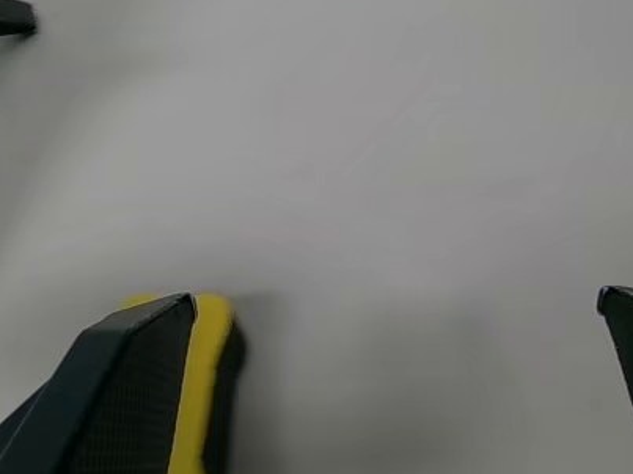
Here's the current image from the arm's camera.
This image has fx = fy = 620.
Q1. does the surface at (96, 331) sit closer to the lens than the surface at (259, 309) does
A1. yes

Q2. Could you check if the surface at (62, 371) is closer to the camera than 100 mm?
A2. yes

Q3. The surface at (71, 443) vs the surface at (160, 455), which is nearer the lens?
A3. surface at (71, 443)

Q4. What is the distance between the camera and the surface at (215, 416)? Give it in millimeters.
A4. 163

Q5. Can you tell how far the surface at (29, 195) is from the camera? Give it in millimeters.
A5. 215

